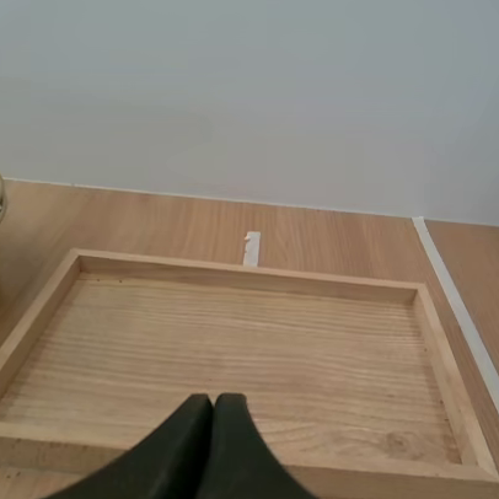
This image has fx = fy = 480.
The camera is 216 millimetres above the table.
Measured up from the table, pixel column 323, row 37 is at 157 millimetres.
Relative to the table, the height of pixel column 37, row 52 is 124 millimetres.
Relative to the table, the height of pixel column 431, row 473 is 26 millimetres.
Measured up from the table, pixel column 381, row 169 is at 48 millimetres.
